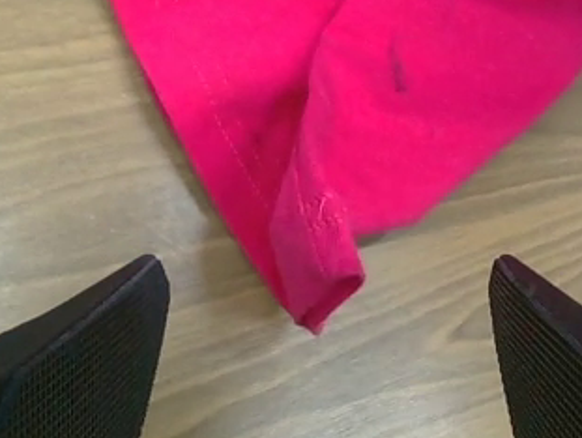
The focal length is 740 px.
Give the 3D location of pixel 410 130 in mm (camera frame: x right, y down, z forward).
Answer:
(40, -29, 239)

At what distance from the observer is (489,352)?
252mm

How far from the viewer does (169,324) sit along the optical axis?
21.9 cm

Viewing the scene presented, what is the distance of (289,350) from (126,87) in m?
0.095

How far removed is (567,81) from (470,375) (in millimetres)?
117

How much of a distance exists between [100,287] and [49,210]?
0.092 m

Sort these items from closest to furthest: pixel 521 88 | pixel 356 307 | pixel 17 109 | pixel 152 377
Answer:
pixel 152 377 → pixel 17 109 → pixel 356 307 → pixel 521 88

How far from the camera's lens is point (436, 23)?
0.834 feet

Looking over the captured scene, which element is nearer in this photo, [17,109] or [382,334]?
[17,109]

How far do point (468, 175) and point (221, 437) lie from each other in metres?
0.114

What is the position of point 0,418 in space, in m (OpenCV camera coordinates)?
(-0.032, 0.022, 0.085)

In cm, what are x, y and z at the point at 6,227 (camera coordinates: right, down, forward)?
(-7.8, 0.2, 20.9)

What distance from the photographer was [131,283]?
13.1cm

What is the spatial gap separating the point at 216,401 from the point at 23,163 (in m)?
0.088

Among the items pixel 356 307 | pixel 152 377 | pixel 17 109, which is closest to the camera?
pixel 152 377

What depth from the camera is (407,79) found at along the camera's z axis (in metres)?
0.246

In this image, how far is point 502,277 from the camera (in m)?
0.135

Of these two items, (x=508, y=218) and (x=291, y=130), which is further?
(x=508, y=218)

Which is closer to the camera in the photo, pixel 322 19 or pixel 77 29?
pixel 77 29

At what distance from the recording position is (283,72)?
0.233 metres

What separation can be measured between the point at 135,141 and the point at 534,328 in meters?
0.146

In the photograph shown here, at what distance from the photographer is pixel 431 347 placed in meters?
0.245

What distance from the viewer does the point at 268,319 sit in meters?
0.229
